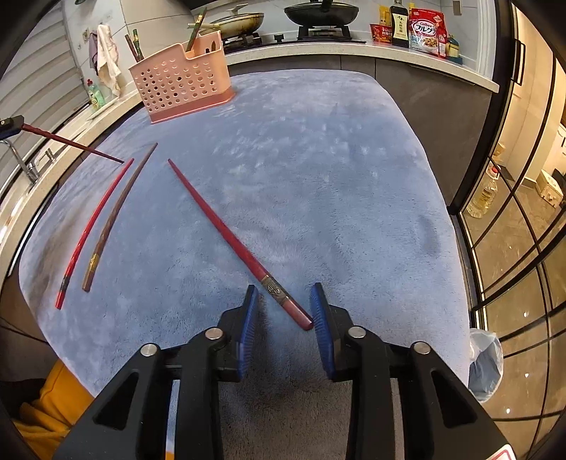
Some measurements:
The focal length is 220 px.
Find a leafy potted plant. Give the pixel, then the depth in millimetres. I can't find the leafy potted plant in this picture.
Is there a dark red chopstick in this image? yep
